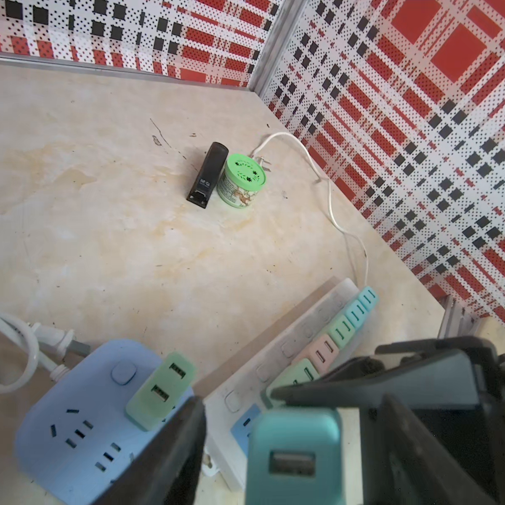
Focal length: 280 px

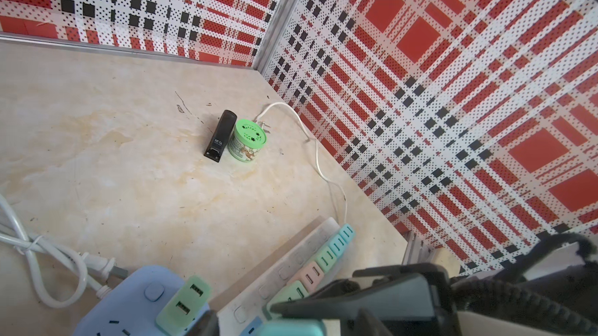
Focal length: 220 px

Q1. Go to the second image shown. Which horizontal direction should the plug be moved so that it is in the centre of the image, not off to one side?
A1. right

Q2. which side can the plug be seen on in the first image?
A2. left

